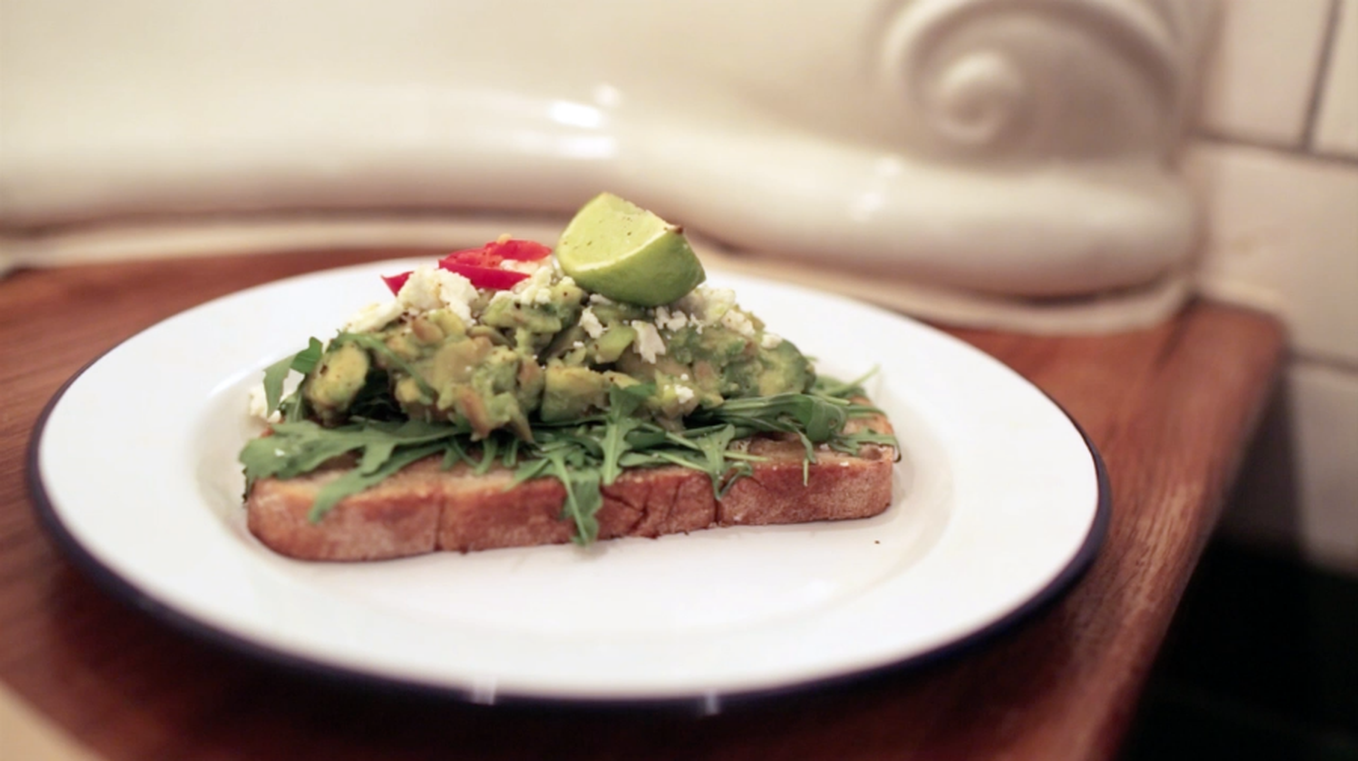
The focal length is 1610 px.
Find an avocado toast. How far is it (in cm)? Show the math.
Location: (553, 409)
Endpoints: (245, 450), (860, 396)
Span in the image = sqrt((860 - 245)^2 + (450 - 396)^2) = 617 px
Real span: about 14.3 cm
Distance = focal length * real span / span in the image = 1610 * 14.3 / 617 = 37.3 cm
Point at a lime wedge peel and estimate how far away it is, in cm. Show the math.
Location: (628, 254)
Endpoints: (565, 230), (702, 281)
Span in the image = sqrt((702 - 565)^2 + (281 - 230)^2) = 146 px
Real span: about 3.5 cm
Distance = focal length * real span / span in the image = 1610 * 3.5 / 146 = 38.6 cm
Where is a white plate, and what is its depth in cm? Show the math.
Location: (604, 595)
Endpoints: (38, 497), (1094, 542)
Span in the image = sqrt((1094 - 38)^2 + (542 - 497)^2) = 1057 px
Real span: about 22.8 cm
Distance = focal length * real span / span in the image = 1610 * 22.8 / 1057 = 34.7 cm
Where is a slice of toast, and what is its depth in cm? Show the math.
Location: (536, 503)
Endpoints: (251, 526), (889, 480)
Span in the image = sqrt((889 - 251)^2 + (526 - 480)^2) = 640 px
Real span: about 14.4 cm
Distance = focal length * real span / span in the image = 1610 * 14.4 / 640 = 36.2 cm
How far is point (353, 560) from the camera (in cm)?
35.0
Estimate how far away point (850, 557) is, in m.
0.37
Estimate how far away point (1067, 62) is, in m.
0.52
